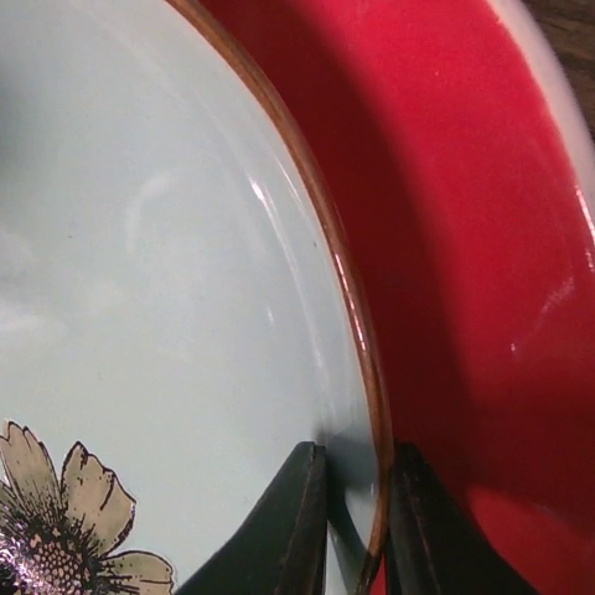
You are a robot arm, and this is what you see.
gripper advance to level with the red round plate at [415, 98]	2.5cm
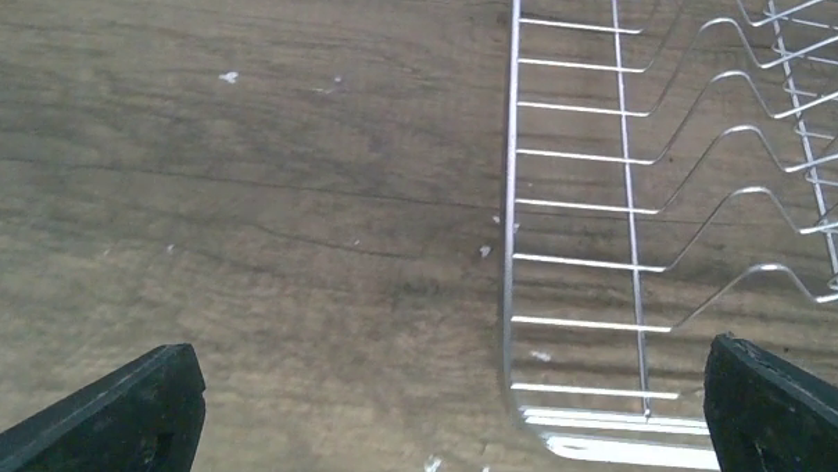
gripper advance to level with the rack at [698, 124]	25.4cm
